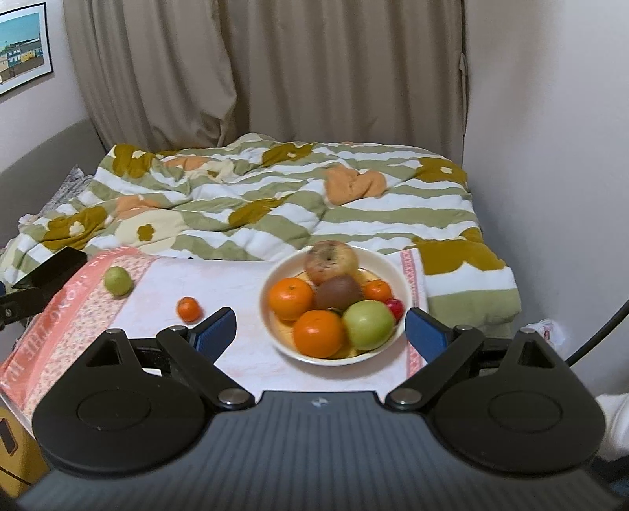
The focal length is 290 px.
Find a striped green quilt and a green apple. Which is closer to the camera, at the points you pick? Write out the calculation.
Striped green quilt: at (250, 199), depth ≈ 99.6 cm
Green apple: at (370, 322), depth ≈ 29.5 cm
Depths: 29.5 < 99.6
Answer: green apple
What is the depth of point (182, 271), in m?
0.473
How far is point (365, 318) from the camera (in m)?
0.298
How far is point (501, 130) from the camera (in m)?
0.832
